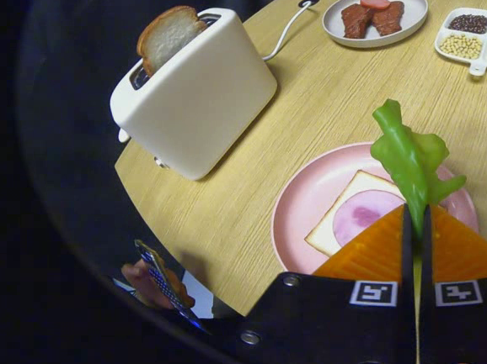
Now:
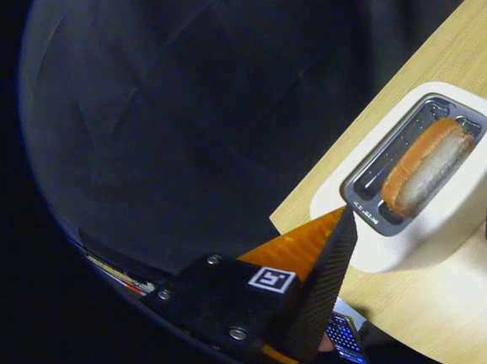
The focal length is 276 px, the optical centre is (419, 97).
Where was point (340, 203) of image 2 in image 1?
[132, 85]
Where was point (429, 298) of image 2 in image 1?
[204, 211]
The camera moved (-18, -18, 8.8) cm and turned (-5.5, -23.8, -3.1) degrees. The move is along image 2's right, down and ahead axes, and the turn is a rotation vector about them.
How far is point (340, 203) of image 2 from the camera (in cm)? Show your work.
Same point in image 1: (132, 85)
Lens distortion: too large to triangulate
Depth by eye ≈ 24.5 cm
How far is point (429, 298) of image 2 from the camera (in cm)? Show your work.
Same point in image 1: (204, 211)
Lens distortion: too large to triangulate
Depth by eye ≈ 27.9 cm
